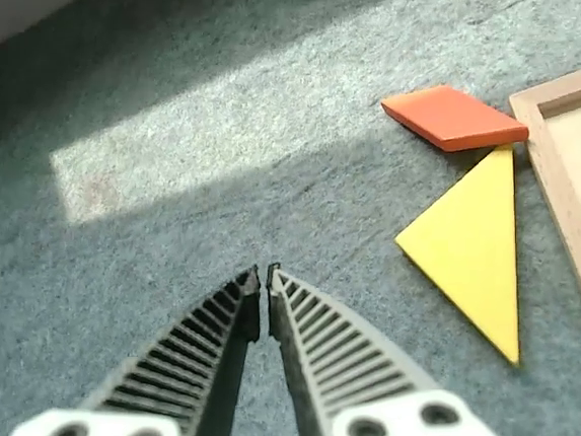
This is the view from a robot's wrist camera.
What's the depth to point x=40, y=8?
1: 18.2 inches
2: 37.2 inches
1
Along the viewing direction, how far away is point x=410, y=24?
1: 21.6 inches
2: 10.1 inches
2
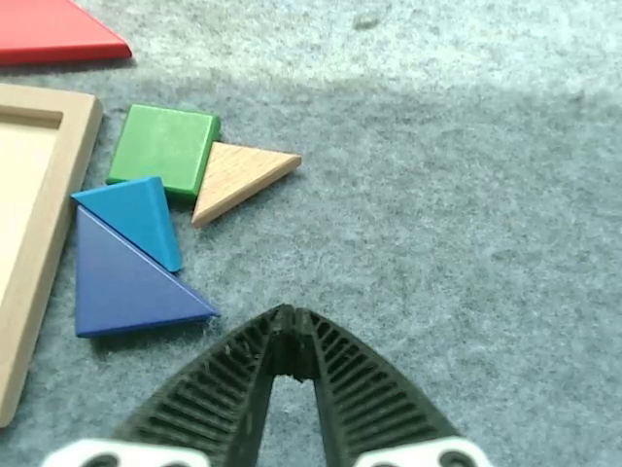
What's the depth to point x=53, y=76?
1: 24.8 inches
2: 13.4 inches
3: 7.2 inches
3
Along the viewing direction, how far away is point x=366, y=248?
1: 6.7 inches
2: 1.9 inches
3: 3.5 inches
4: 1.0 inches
1
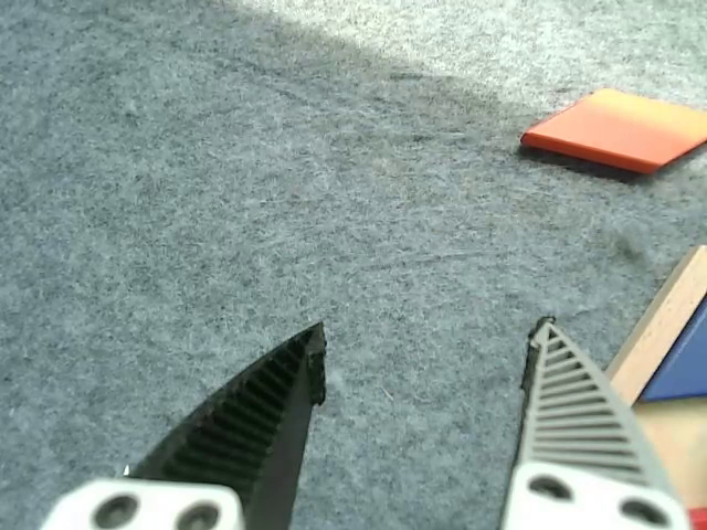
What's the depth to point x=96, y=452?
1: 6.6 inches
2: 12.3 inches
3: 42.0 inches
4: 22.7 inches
1
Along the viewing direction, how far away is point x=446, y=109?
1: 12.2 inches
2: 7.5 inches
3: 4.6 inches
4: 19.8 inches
2
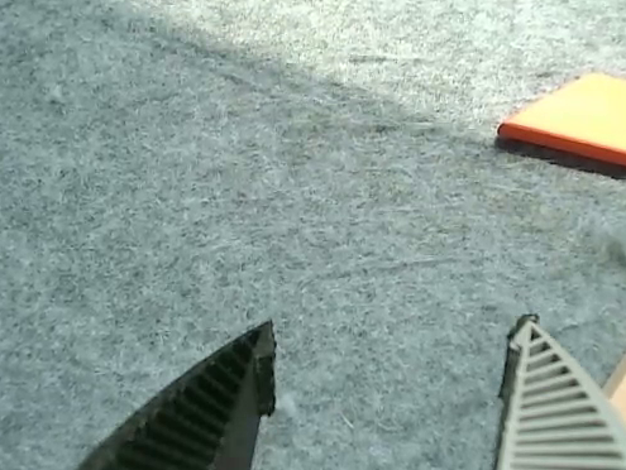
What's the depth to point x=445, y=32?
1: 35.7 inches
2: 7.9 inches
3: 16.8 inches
2
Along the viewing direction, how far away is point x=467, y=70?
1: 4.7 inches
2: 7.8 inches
2
